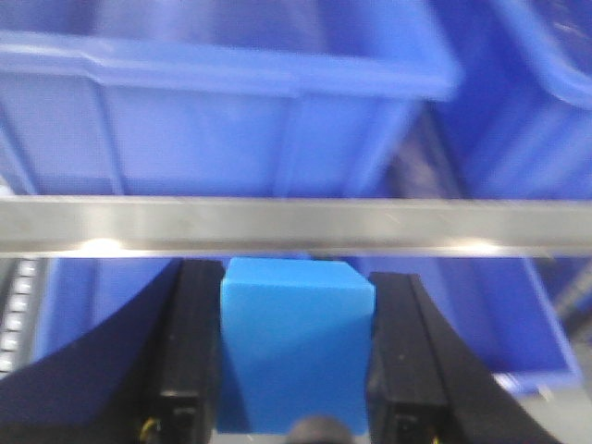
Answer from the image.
closest to cam between the spot at (174, 139) and the spot at (476, 344)? Answer in a sentence.
Of the spot at (174, 139) and the spot at (476, 344), the camera is closer to the spot at (174, 139).
how far between the blue block near (296, 355) and the spot at (321, 280)
Answer in a sentence.
As the crow flies, the blue block near (296, 355) to the spot at (321, 280) is 18 mm.
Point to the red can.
I don't see a red can.
Depth of the spot at (16, 141) from the viewer? Answer in a sentence.
Relative to the camera, the spot at (16, 141) sits at a depth of 341 mm.
